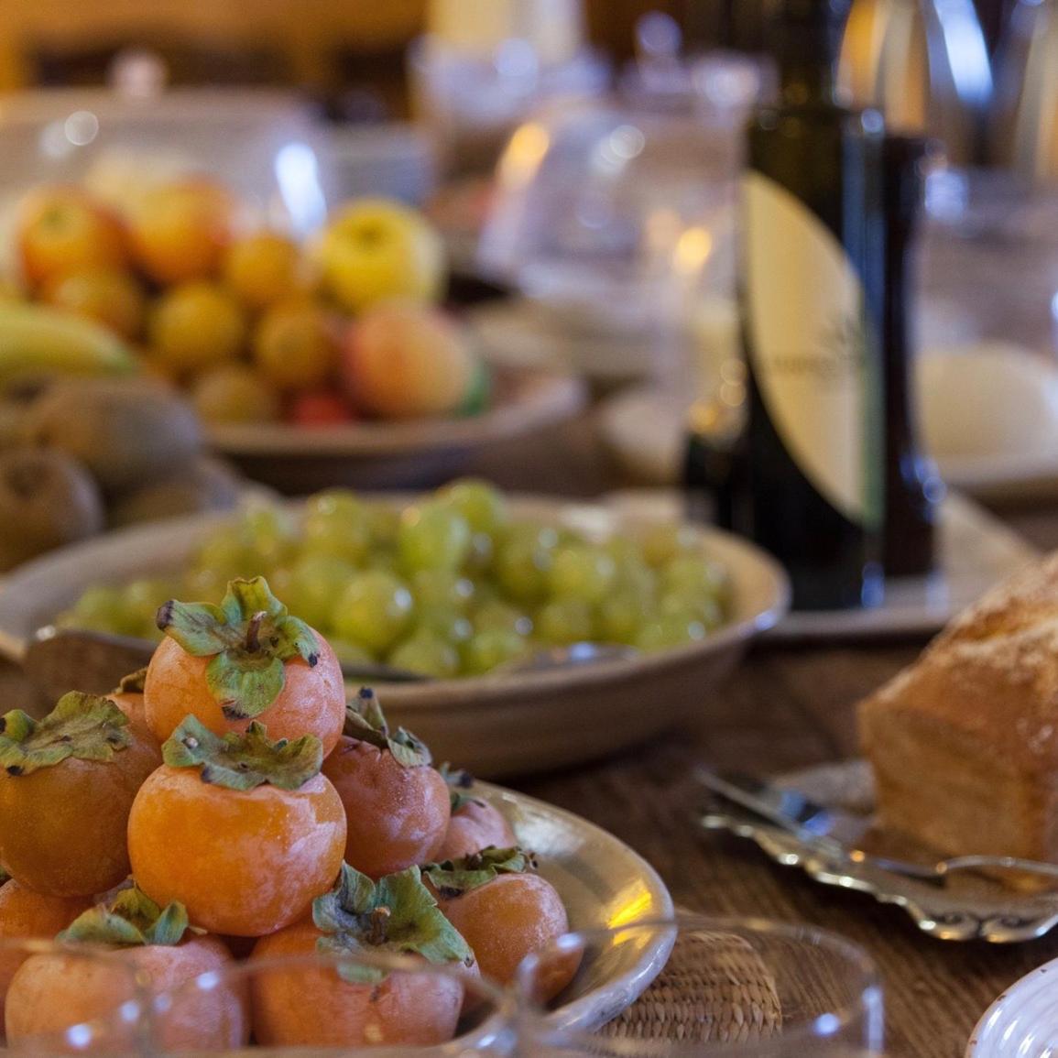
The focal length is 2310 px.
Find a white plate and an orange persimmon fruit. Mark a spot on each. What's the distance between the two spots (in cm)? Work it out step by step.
White plate: at (906, 598), depth ≈ 118.1 cm
Orange persimmon fruit: at (366, 987), depth ≈ 62.7 cm
Difference across the image ≈ 25.3 cm
Depth difference = 118.1 - 62.7 = 55.4 cm
Straight-line distance = sqrt(difference across the image^2 + depth difference^2) = sqrt(25.3^2 + 55.4^2) = 60.9 cm
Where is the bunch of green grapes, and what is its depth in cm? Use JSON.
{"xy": [441, 581], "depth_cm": 102.1}
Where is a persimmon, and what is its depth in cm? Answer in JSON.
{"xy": [238, 828], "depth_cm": 65.4}
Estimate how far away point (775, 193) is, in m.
1.126
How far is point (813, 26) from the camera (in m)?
1.111
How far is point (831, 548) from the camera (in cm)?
116.5
